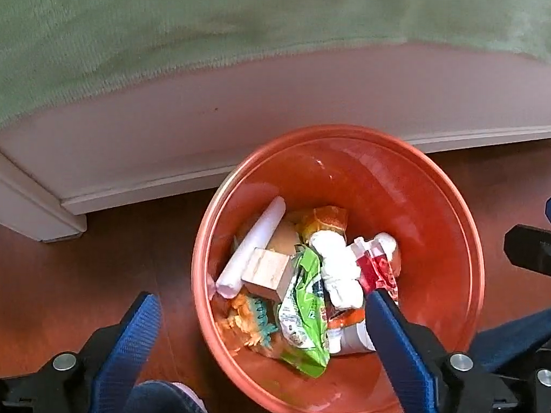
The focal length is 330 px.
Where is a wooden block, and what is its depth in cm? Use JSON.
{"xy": [270, 275], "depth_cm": 30.4}
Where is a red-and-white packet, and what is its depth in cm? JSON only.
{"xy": [378, 269], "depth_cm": 32.0}
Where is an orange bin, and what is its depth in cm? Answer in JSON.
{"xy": [440, 207], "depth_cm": 27.3}
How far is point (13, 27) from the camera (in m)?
0.106
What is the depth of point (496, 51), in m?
0.222
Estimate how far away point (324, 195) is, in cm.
36.5
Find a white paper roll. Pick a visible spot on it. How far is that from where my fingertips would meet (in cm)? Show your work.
Where the fingertips would meet: pixel (264, 299), depth ≈ 13.1 cm
White paper roll: pixel (252, 242), depth ≈ 32.4 cm
Ahead = object depth - fingertip depth = 32.4 - 13.1 = 19.3 cm
Right of the fingertips ≈ -1.2 cm
Down from the fingertips ≈ -0.6 cm
Total distance = √(ahead² + right² + down²) = √(19.3² + (-1.2)² + (-0.6)²) = 19.3 cm
